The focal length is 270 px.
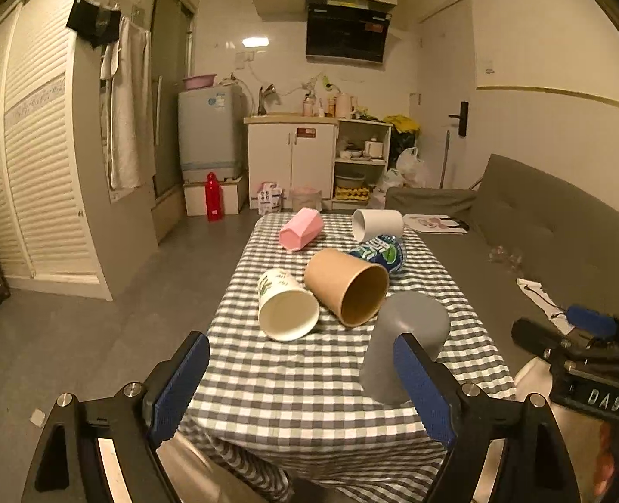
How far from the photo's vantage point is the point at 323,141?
1.976 m

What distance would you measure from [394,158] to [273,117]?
108.6 cm

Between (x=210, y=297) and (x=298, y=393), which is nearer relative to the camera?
(x=298, y=393)

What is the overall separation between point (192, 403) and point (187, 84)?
2245mm

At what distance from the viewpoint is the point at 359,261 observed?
0.324m

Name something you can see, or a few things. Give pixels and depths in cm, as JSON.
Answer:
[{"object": "white printed cup", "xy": [285, 305], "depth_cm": 29.0}, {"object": "washer", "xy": [209, 138], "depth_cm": 179.7}, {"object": "checked table", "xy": [311, 383], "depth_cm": 24.6}, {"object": "grey cup", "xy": [384, 365], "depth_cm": 20.9}, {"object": "blue cup", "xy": [379, 252], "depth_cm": 38.3}, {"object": "pink cup", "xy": [301, 229], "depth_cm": 49.0}]

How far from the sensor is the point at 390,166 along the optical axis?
2189 millimetres

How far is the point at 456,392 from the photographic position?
0.067 metres

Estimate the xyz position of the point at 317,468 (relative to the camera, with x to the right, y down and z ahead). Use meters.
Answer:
(0.012, 0.244, 0.225)

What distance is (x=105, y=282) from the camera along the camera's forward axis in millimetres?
988

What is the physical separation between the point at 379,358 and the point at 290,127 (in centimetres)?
201.6

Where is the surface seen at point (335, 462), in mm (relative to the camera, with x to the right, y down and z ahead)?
(30, 222, 214)

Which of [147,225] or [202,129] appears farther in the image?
[202,129]

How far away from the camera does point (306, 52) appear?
6.092 feet

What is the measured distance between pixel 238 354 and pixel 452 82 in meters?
2.132

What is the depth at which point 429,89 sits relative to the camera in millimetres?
1787

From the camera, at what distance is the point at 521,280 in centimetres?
78.0

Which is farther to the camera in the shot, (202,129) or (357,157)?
(357,157)
